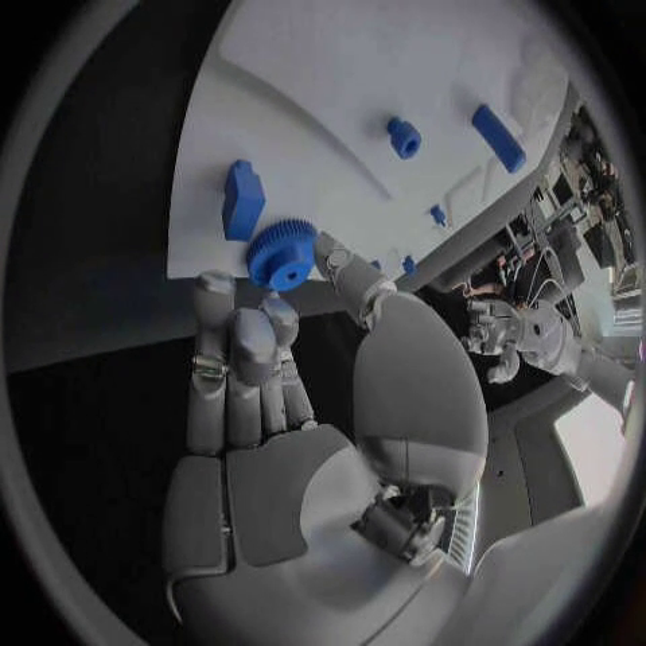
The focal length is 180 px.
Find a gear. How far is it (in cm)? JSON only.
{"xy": [279, 255], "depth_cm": 12.0}
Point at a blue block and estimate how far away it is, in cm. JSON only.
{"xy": [242, 201], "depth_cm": 6.1}
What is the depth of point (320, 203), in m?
0.115
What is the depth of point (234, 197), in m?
0.062
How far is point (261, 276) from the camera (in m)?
0.132
